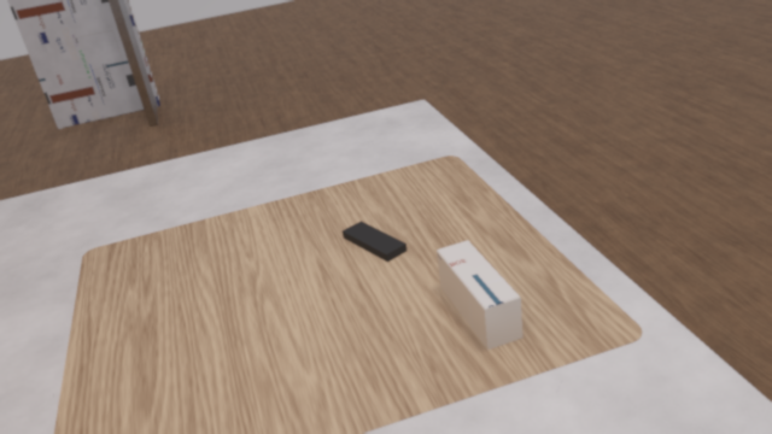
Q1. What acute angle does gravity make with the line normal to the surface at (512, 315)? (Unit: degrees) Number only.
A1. 90

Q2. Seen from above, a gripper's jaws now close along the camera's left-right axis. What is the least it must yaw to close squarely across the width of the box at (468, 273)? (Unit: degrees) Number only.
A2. 14

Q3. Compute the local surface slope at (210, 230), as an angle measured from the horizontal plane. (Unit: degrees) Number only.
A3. 0

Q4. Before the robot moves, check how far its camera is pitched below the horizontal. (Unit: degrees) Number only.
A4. 29

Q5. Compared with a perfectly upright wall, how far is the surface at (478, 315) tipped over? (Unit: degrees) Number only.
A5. 0

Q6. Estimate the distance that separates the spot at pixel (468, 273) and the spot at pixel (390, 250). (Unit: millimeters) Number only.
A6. 105

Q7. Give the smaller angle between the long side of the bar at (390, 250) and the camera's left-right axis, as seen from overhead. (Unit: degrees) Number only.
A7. 50

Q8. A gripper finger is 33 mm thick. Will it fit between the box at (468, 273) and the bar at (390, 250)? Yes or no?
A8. Yes.

